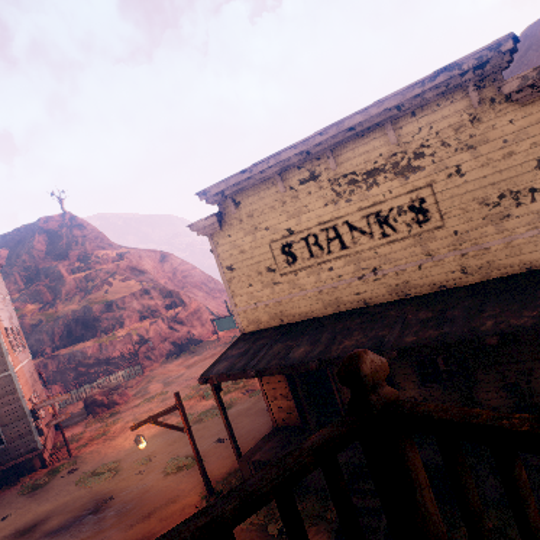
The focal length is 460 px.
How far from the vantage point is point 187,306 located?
48139 mm

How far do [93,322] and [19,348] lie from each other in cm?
1973

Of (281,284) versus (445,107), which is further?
(281,284)

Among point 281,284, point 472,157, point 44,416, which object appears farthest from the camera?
point 44,416

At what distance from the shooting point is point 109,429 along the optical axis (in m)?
25.5

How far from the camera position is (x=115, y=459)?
2064cm

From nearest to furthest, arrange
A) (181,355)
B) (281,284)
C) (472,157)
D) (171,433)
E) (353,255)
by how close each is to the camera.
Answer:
(472,157), (353,255), (281,284), (171,433), (181,355)

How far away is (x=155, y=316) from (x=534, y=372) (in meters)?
40.0

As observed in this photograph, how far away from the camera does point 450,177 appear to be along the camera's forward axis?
1038 centimetres

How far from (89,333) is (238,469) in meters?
33.7

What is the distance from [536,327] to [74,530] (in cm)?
1498

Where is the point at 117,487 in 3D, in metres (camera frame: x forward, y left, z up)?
(17.44, 5.68, -8.12)

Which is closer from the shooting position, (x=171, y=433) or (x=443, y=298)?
(x=443, y=298)

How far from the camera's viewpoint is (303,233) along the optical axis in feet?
42.5

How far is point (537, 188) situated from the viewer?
947cm

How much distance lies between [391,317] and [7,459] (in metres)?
20.3

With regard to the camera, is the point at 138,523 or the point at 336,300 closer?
the point at 336,300

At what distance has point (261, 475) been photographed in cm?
148

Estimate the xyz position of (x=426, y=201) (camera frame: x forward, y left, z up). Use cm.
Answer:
(1081, -366, 160)

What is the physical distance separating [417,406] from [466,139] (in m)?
9.80

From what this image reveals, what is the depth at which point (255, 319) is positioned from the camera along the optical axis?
48.1 feet

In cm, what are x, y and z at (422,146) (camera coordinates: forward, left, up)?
(1058, -349, 282)

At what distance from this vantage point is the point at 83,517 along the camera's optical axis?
15891 millimetres
